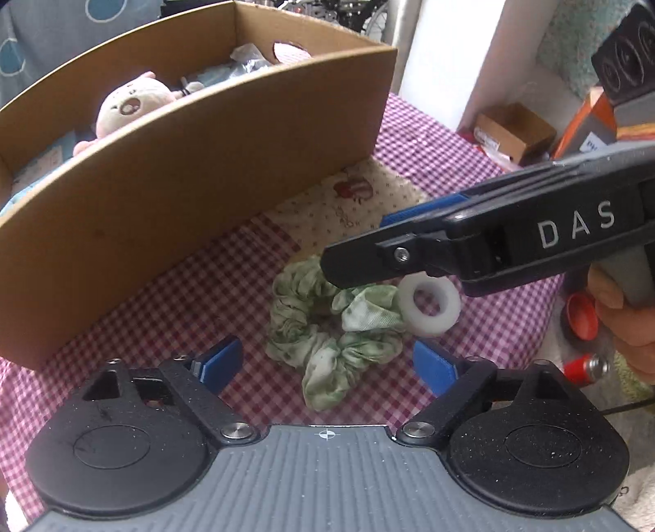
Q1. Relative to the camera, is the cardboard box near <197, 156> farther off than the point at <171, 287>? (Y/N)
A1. N.

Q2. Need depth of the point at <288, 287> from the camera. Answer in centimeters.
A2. 17.7 centimeters.

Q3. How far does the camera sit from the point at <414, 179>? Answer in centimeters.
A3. 27.9 centimeters.

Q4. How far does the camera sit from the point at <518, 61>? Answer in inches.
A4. 29.4 inches.

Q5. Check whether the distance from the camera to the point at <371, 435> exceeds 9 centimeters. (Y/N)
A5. N.

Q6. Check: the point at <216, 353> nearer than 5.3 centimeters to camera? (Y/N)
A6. N.

